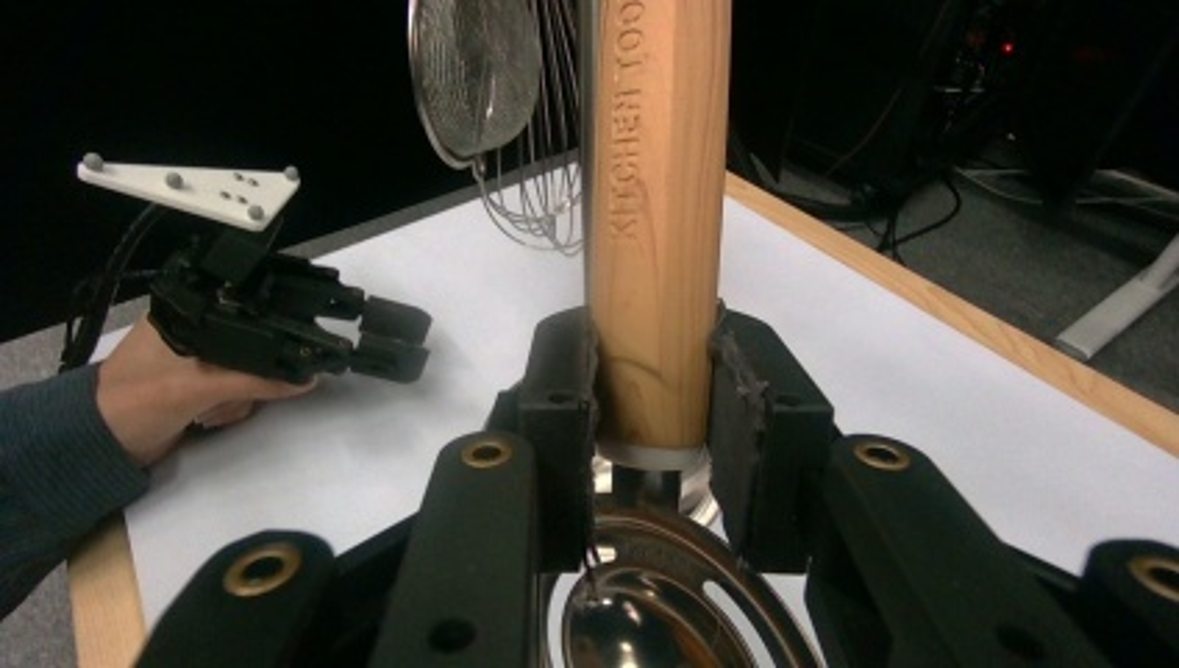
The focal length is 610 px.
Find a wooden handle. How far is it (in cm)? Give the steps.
Location: (660, 84)
Endpoints: (594, 220), (719, 225)
Apparent size = √((719 − 594)² + (225 − 220)²) = 125 px
Real size ≈ 2.0 cm
Depth = focal length × real size / apparent size = 610 × 2.0 / 125 = 9.8 cm
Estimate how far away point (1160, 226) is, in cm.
158.6
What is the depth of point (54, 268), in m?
1.177
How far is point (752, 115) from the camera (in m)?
1.646
